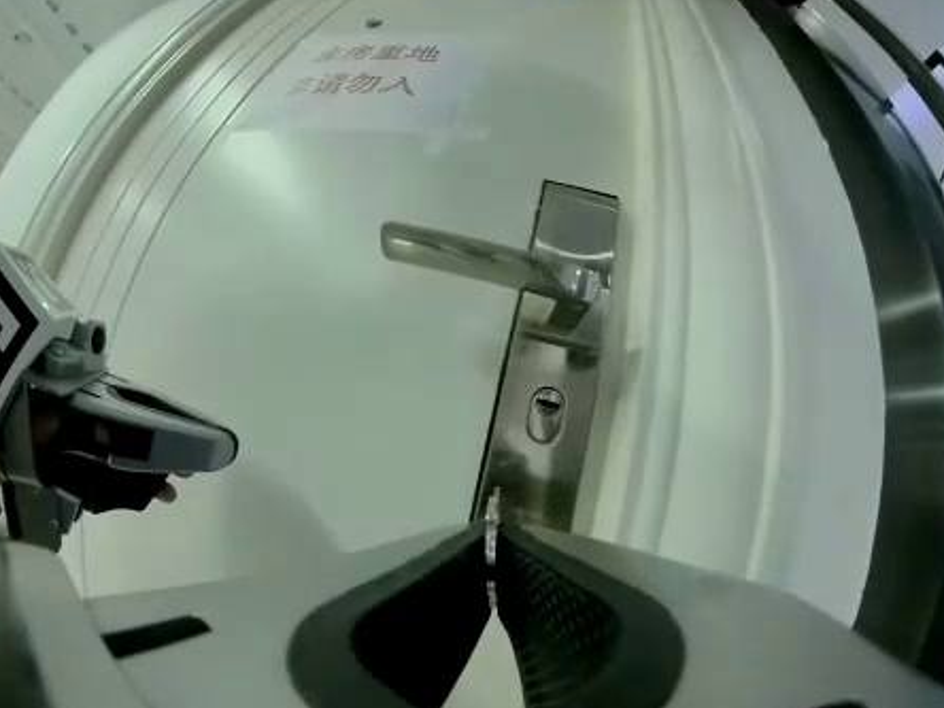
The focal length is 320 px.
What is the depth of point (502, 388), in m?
0.230
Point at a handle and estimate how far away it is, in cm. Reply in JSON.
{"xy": [470, 254], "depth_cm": 17.2}
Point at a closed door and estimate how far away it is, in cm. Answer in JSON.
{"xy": [234, 307], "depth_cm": 23.3}
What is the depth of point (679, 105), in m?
0.245
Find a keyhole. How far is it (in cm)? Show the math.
Pixel: (543, 407)
Edges: (545, 388), (545, 443)
Size in pixels = 443 - 388 = 55 px
True size ≈ 3.7 cm
Depth = focal length · true size / size in pixels = 320 · 3.7 / 55 = 21.5 cm
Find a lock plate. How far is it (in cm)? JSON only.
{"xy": [575, 222], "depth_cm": 24.9}
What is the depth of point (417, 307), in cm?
24.0
